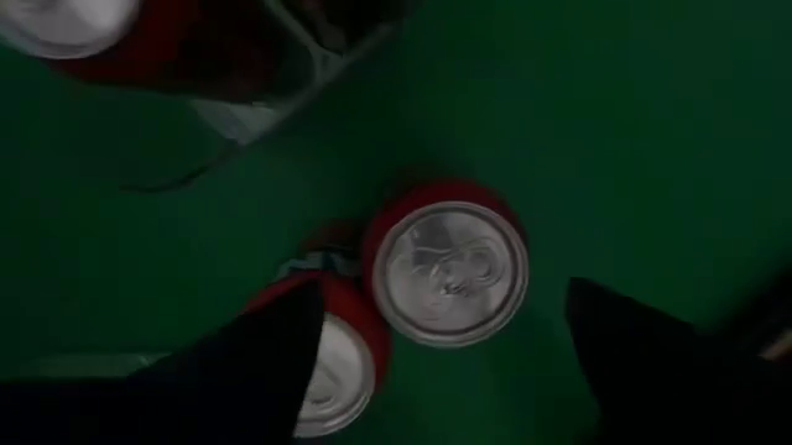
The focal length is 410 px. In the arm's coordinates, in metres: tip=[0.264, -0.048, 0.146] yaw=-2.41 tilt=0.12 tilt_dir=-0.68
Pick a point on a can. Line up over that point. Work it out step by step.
Can: pixel (443, 252)
Spot straight below the gripper: (429, 254)
Error right in the image ≈ 0.004 m
Error up in the image ≈ 0.000 m
Image right, in the arm's axes = (cos(yaw), sin(yaw)) = (cos(-2.41), sin(-2.41)) = (-0.744, -0.668)
Image up, in the arm's axes = (-sin(yaw), cos(yaw)) = (0.668, -0.744)
Move = error right * image right + error up * image up = 0.004 * (-0.744, -0.668) + 0.000 * (0.668, -0.744) = (-0.003, -0.003) m
Goal = tip + move = (0.264, -0.048) + (-0.003, -0.003) = (0.261, -0.051) m
Distance to move = sqrt((-0.003)^2 + (-0.003)^2) = 0.004 m
Already lined up (within 0.02 m)? 0.004 < 0.02, so yes
